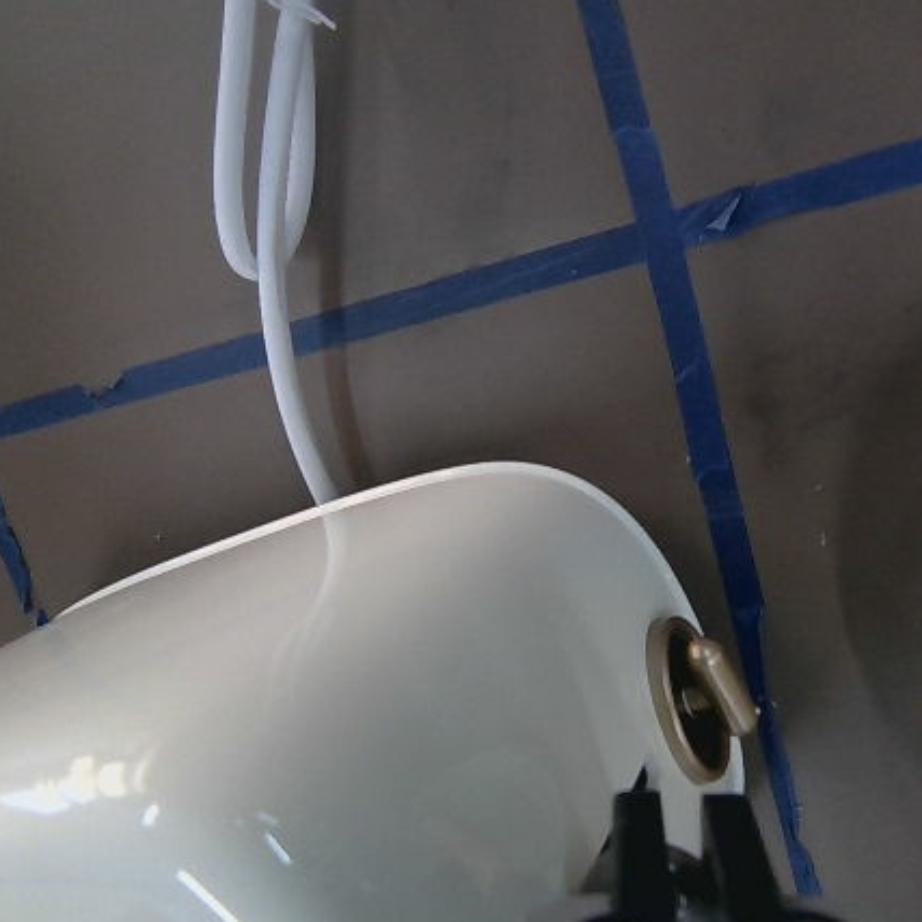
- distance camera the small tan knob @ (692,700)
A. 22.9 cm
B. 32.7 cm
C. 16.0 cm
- A
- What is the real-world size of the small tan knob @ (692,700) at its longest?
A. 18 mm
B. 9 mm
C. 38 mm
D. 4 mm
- C
